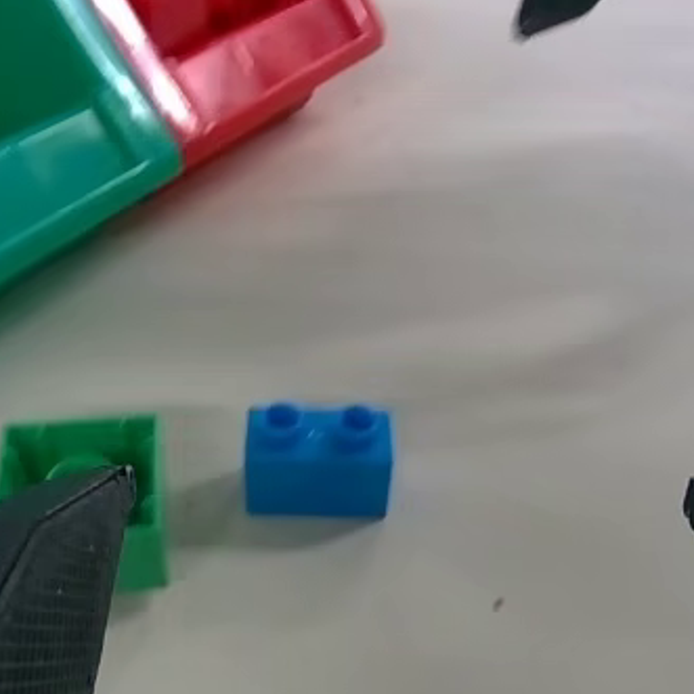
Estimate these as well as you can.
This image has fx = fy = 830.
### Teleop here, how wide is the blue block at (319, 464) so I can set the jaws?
about 30mm

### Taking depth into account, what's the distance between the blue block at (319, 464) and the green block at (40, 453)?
about 57mm

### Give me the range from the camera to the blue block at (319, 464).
about 171mm

